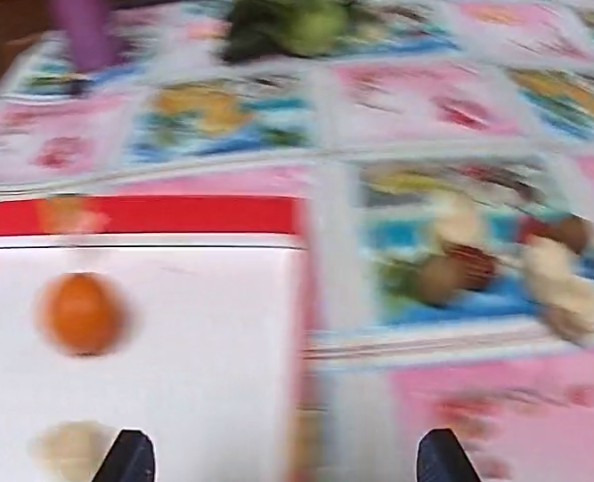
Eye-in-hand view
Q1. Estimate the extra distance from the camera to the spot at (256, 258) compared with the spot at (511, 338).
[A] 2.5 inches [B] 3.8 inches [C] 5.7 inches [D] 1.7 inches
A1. [D] 1.7 inches

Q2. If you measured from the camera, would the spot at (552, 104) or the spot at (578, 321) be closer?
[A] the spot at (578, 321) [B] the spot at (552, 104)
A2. [A] the spot at (578, 321)

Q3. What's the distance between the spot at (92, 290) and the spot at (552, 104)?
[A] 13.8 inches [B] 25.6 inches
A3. [A] 13.8 inches

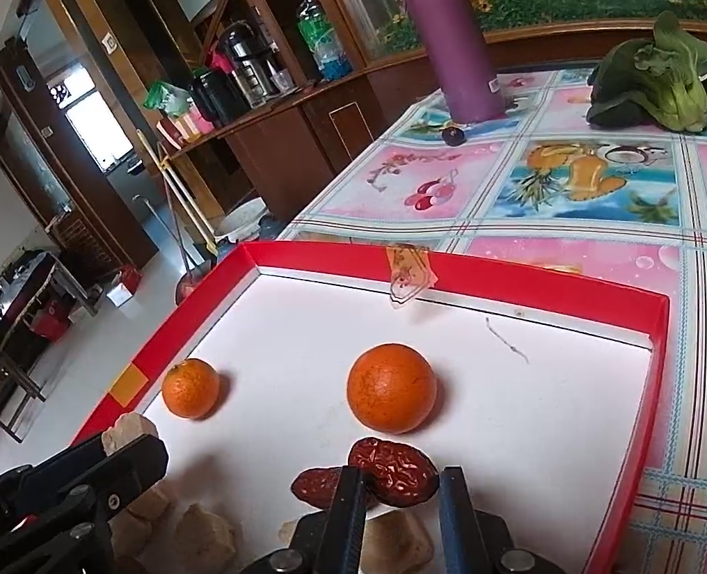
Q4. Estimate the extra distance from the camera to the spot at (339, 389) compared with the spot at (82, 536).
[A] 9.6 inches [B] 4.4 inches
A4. [B] 4.4 inches

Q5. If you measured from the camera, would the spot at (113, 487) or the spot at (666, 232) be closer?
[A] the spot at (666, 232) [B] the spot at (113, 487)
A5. [B] the spot at (113, 487)

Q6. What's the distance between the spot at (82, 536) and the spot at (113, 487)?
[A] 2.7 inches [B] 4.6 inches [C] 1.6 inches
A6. [C] 1.6 inches

